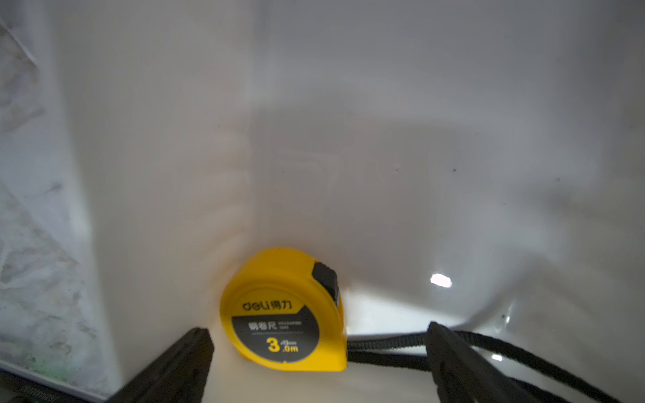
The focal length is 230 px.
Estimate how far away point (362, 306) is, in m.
0.117
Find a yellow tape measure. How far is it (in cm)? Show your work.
Position in the image: (281, 305)
Edges: (283, 248), (283, 370)
Span in the image = 370 - 248 = 122 px
Real span ~ 5.3 cm
Depth = focal length * real span / span in the image = 230 * 5.3 / 122 = 10.0 cm
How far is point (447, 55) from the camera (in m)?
0.084
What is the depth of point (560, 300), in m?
0.102
